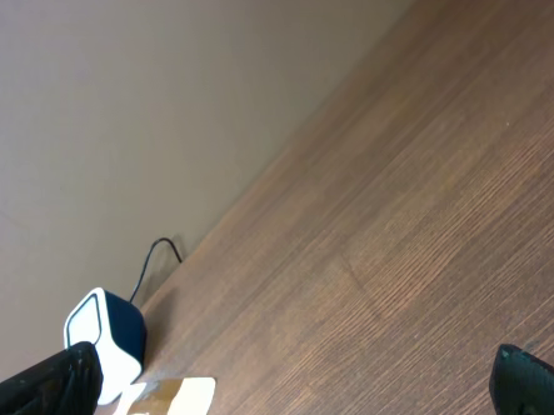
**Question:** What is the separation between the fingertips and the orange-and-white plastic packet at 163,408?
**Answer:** 39 cm, roughly.

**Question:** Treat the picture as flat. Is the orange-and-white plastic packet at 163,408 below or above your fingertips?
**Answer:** In the picture, the orange-and-white plastic packet at 163,408 is below the fingertips.

